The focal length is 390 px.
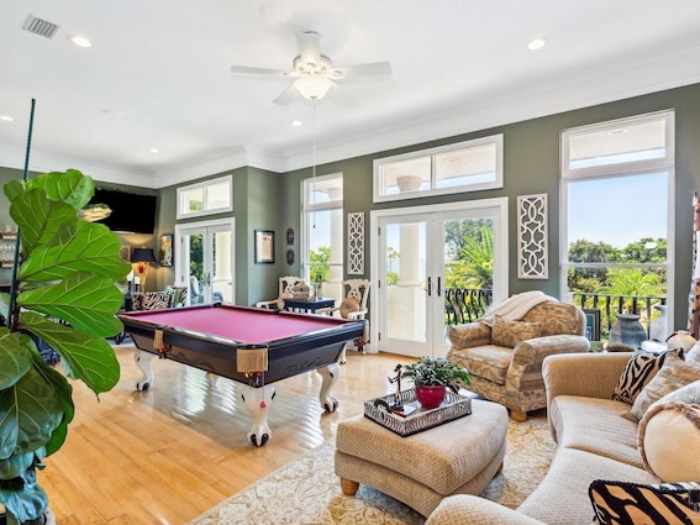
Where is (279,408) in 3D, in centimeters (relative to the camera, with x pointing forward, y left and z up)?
(345, 62, -128)

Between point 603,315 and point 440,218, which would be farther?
point 440,218

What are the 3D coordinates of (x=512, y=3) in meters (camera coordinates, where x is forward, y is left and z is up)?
(2.75, -1.15, 1.83)

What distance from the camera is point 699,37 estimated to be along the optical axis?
314 centimetres

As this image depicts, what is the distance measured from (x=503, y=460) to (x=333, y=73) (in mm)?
2873

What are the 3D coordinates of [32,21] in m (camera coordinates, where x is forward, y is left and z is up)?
(3.00, 2.40, 1.82)

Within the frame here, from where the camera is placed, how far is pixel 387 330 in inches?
219

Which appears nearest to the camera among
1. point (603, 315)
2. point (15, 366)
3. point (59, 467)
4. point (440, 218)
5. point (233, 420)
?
point (15, 366)

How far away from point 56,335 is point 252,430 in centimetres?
219

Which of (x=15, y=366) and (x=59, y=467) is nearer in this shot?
(x=15, y=366)

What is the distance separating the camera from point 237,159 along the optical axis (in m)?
6.51

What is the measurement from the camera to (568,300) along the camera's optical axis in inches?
161

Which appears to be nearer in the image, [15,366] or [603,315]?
[15,366]

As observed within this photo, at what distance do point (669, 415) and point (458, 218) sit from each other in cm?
366

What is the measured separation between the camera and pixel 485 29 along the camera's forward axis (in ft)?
10.0

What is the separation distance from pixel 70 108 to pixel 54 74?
98 cm

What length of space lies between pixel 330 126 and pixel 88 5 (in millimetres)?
2979

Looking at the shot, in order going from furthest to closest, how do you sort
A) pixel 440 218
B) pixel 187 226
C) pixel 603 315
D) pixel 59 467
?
1. pixel 187 226
2. pixel 440 218
3. pixel 603 315
4. pixel 59 467

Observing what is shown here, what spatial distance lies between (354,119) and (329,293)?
106 inches

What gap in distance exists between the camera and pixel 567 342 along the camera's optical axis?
3.16 metres

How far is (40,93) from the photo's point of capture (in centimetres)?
431

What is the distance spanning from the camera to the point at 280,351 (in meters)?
2.62

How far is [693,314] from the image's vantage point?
314 cm
